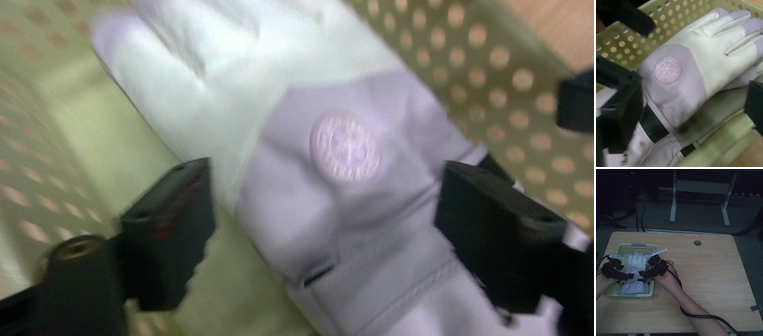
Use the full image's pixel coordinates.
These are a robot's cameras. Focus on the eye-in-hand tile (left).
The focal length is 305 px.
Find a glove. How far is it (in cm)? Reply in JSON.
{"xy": [336, 175], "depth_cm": 11.4}
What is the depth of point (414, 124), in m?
0.136
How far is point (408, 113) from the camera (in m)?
0.136
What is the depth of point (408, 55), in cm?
18.7
